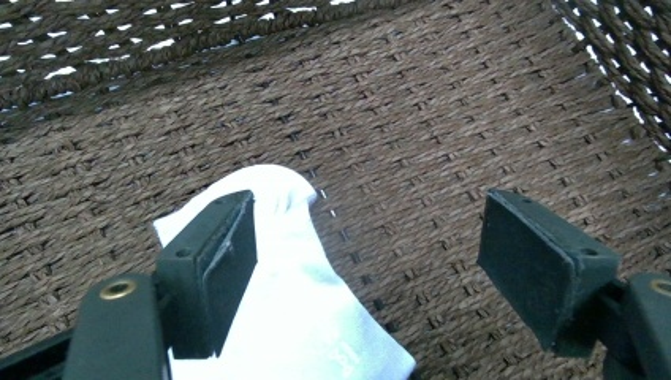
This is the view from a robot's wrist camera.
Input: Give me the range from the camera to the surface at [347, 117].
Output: I'd estimate 7.4 inches.
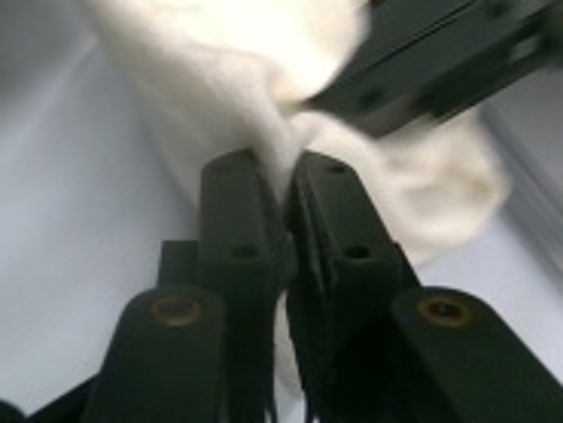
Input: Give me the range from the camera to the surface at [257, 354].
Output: I'd estimate 2.7 inches.
